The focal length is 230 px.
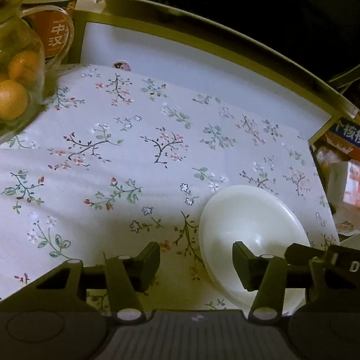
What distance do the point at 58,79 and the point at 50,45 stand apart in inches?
1.86

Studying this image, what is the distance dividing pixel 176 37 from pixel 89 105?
150mm

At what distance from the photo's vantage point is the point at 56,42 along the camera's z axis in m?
0.207

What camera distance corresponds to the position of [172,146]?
245 millimetres

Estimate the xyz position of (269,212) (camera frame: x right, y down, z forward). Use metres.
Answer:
(0.082, 0.029, 0.198)

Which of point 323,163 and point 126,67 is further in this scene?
point 323,163

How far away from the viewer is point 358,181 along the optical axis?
381 mm

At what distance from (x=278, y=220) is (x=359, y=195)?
34.6 cm

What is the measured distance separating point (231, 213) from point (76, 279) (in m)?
0.149

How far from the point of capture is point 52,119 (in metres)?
0.204

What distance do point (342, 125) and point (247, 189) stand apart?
48.5 centimetres

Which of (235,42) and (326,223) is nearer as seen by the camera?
(326,223)

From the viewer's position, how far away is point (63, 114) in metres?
0.213

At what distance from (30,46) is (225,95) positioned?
11.35 inches

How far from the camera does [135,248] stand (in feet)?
0.561

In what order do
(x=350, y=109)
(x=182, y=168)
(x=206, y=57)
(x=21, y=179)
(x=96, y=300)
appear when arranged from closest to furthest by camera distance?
(x=96, y=300)
(x=21, y=179)
(x=182, y=168)
(x=206, y=57)
(x=350, y=109)

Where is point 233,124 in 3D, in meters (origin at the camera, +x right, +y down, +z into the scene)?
(0.076, -0.080, 0.314)

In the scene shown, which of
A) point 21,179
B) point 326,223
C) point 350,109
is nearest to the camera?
point 21,179

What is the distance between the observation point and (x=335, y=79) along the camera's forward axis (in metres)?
0.249

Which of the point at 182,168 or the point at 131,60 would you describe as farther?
the point at 131,60

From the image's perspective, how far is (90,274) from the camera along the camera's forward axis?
0.085 metres

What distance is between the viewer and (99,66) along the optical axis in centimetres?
27.3

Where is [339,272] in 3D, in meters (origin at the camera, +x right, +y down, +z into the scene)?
(0.064, 0.037, 0.071)
